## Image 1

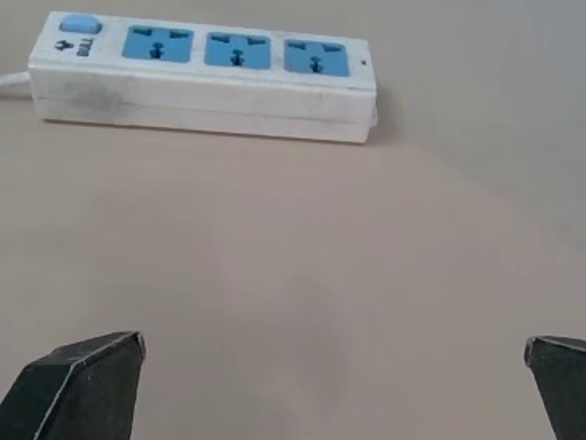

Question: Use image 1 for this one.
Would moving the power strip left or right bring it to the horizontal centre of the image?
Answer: right

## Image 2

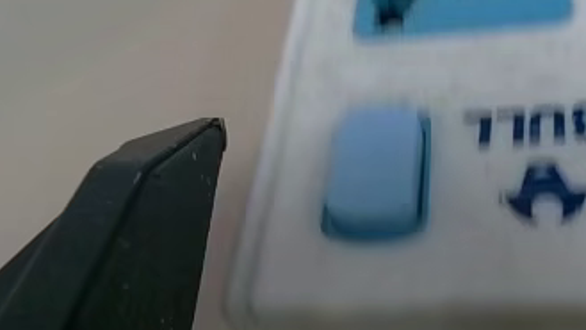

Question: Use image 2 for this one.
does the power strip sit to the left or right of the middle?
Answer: right

